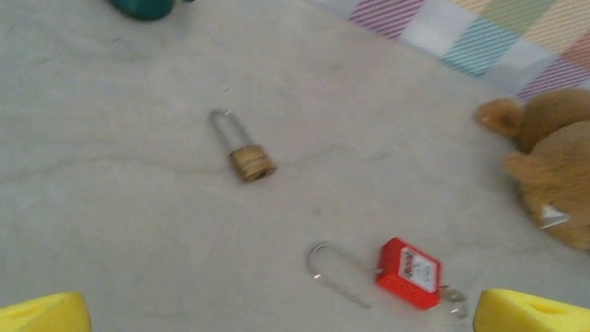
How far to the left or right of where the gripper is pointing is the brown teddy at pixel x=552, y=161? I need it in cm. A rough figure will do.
Right by 29 cm
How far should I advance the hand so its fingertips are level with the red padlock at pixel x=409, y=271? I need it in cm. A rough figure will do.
16 cm
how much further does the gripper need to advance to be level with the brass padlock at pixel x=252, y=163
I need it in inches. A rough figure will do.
8 in
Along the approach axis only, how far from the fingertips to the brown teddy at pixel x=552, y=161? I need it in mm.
298 mm
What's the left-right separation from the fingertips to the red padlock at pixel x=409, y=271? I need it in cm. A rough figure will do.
Right by 10 cm
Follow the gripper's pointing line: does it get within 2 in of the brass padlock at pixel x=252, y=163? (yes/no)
No
